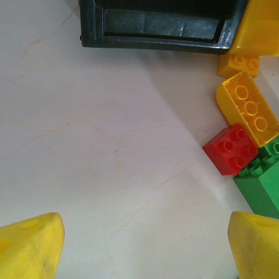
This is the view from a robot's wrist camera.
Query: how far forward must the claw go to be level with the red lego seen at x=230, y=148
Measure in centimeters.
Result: 9.4 cm
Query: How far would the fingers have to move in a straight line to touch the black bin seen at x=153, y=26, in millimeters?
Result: 139 mm
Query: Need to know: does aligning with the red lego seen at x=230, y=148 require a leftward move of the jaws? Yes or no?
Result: No
